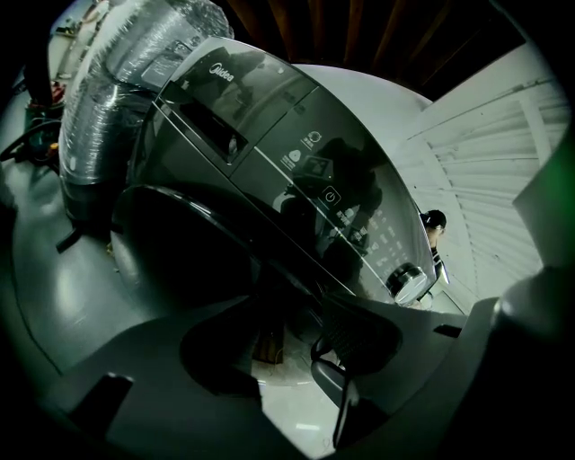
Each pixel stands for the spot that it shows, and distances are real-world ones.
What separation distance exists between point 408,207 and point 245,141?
0.188 metres

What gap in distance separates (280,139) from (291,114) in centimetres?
2.7

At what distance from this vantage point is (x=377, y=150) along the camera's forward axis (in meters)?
0.108

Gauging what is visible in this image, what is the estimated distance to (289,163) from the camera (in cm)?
11.9

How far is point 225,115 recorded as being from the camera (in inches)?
4.20

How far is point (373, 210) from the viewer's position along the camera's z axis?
12.8cm

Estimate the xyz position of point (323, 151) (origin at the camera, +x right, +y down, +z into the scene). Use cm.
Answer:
(3.2, -7.1, 11.2)

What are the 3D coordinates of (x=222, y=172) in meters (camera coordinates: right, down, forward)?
(-0.069, -0.059, 0.126)

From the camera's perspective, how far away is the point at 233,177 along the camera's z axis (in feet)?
0.418

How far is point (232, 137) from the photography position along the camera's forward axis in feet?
0.376

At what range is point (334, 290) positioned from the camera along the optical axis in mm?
169

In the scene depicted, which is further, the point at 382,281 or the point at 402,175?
the point at 382,281

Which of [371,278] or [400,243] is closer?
[400,243]

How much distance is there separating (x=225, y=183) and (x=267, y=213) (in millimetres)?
55

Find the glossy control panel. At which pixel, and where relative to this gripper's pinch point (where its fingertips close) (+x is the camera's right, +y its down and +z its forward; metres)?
(296, 152), offset (-0.002, -0.124, 0.005)

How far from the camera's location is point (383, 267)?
0.505 ft

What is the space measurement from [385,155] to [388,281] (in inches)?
6.54

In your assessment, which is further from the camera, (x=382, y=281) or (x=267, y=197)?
(x=382, y=281)
